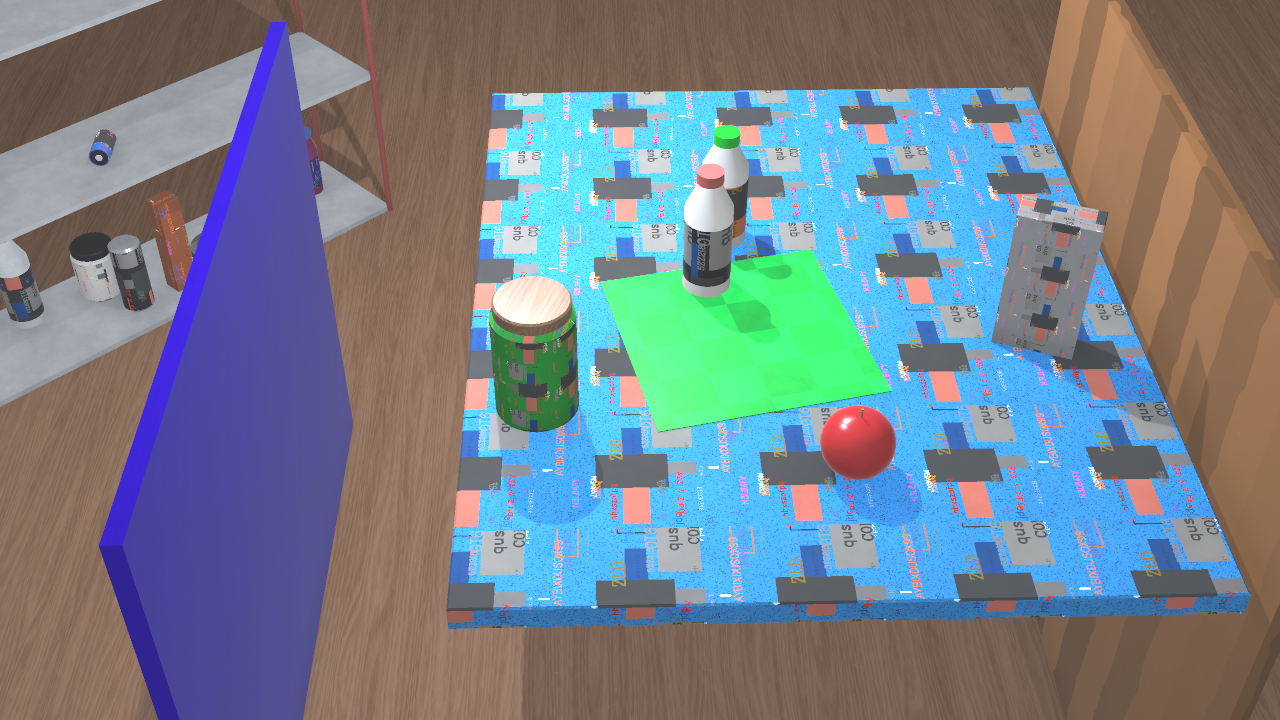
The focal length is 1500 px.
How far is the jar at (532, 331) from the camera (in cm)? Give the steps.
True size: about 15.8 cm
Endpoints: (531, 276), (536, 431)
Size in the image = sqrt((536 - 531)^2 + (431 - 276)^2) = 155 px
Distance from the camera = focal length * true size / size in the image = 1500 * 15.8 / 155 = 152.9 cm
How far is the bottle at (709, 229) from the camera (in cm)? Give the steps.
True size: about 5.3 cm
Endpoints: (684, 229), (732, 230)
Size in the image = sqrt((732 - 684)^2 + (230 - 229)^2) = 48 px
Distance from the camera = focal length * true size / size in the image = 1500 * 5.3 / 48 = 165.6 cm
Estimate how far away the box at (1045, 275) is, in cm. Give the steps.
True size: about 8.6 cm
Endpoints: (1006, 267), (1089, 285)
Size in the image = sqrt((1089 - 1006)^2 + (285 - 267)^2) = 85 px
Distance from the camera = focal length * true size / size in the image = 1500 * 8.6 / 85 = 151.8 cm
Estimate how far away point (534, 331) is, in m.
1.438
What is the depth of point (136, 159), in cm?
248.9
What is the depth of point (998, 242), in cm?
177.8
